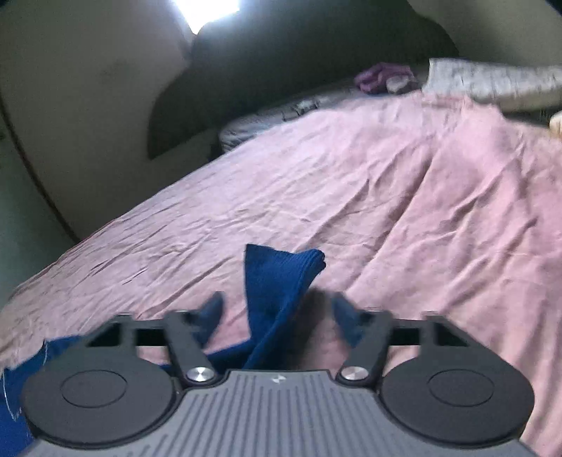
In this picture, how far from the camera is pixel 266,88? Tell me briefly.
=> From the viewpoint of this photo, pixel 266,88 is 47 inches away.
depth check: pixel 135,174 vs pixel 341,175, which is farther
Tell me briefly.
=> Between pixel 135,174 and pixel 341,175, the more distant from the lens is pixel 135,174.
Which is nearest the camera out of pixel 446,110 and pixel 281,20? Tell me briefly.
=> Looking at pixel 446,110 and pixel 281,20, the camera sits closer to pixel 446,110.
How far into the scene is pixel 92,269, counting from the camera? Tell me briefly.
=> The distance from the camera to pixel 92,269 is 14 inches.
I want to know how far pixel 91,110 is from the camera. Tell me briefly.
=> Pixel 91,110 is at a depth of 39 inches.
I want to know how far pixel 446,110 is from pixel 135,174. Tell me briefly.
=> The distance of pixel 446,110 from pixel 135,174 is about 55 inches.
